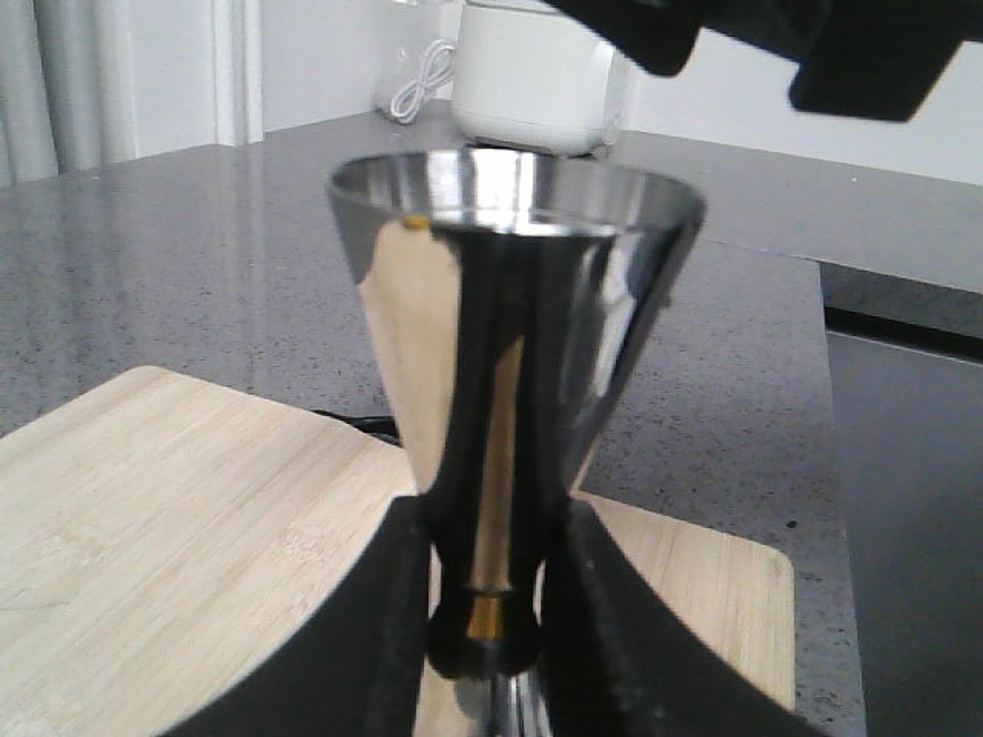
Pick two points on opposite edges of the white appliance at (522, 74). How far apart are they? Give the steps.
Physical size: about 21.8 cm
Endpoints: (454, 64), (626, 89)
Apparent size = sqrt((626 - 454)^2 + (89 - 64)^2) = 174 px
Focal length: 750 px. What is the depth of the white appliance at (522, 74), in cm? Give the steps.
Depth = focal length * physical size / apparent size = 750 * 21.8 / 174 = 94.0 cm
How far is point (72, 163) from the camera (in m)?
0.682
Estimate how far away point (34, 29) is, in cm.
61.2
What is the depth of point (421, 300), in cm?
7.7
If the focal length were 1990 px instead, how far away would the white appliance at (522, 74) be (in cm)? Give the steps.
Depth = focal length * physical size / apparent size = 1990 * 21.8 / 174 = 249.3 cm
